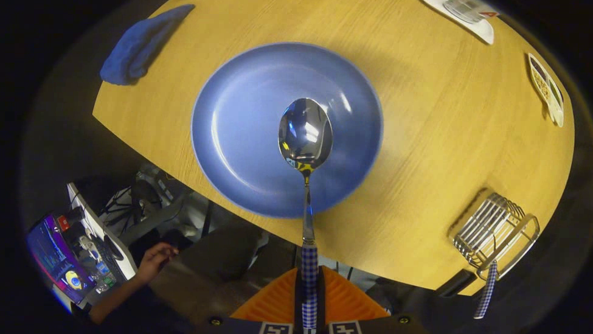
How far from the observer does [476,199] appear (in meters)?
0.187

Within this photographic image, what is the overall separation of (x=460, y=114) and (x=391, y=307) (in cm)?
131.3

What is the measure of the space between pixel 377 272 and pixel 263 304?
0.229 metres

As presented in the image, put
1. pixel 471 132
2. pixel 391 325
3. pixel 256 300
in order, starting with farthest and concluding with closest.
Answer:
pixel 471 132, pixel 256 300, pixel 391 325

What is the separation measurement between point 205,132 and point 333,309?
0.235 metres

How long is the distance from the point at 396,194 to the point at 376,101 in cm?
12.6

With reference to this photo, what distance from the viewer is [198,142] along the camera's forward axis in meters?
0.214

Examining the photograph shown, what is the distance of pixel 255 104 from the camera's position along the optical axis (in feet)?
0.706

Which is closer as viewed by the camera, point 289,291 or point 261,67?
point 289,291

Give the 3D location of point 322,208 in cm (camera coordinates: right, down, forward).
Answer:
(2.7, 4.9, 19.9)

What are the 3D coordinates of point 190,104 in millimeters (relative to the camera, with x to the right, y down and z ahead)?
(-149, -106, 242)

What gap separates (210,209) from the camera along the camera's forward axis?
117.2 centimetres

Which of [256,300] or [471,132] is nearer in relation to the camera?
[256,300]

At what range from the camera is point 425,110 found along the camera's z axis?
0.186 meters

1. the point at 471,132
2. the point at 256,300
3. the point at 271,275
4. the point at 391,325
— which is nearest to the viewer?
the point at 391,325

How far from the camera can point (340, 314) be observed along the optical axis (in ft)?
0.222

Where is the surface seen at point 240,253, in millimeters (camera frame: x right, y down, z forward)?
(-140, 235, 424)

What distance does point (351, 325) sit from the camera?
5.4 centimetres

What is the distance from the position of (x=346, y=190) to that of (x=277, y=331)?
0.533 ft

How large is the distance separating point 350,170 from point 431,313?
1.133 metres

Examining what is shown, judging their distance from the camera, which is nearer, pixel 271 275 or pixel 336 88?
pixel 336 88

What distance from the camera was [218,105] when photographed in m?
0.217

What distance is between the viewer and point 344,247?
0.780 feet
